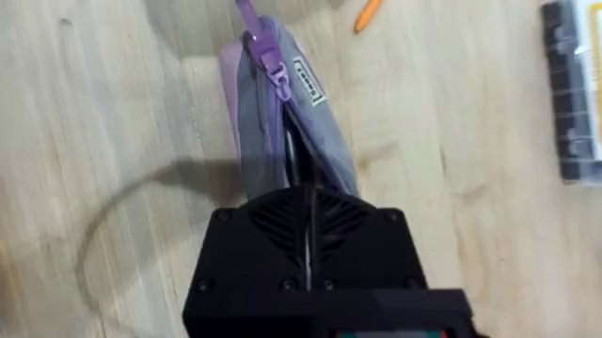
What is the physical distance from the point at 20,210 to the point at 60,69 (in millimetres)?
117

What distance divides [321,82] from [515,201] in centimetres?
24.6

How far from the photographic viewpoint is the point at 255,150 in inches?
8.72

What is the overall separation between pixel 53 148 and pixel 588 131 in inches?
19.31

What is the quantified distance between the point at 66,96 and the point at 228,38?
13.9cm

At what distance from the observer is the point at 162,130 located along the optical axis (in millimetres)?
292

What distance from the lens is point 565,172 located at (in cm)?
37.1

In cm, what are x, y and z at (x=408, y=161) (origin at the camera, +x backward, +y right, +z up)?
(-34.0, 10.2, 0.2)

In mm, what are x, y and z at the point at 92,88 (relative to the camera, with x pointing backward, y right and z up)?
(-279, -173, 62)

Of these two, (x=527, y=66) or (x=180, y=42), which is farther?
(x=527, y=66)

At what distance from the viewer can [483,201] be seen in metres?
0.36

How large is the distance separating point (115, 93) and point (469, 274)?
1.248ft

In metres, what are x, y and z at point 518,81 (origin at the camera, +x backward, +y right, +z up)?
(-0.364, 0.226, 0.088)

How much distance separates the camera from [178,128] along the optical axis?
11.59 inches

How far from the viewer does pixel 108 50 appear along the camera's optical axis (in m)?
0.28

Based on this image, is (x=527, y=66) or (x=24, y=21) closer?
(x=24, y=21)

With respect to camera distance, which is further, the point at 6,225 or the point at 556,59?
the point at 556,59

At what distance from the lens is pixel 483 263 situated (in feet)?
1.19

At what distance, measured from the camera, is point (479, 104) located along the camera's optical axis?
0.35m

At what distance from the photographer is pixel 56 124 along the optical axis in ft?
0.90

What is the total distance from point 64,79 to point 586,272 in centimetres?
56.1
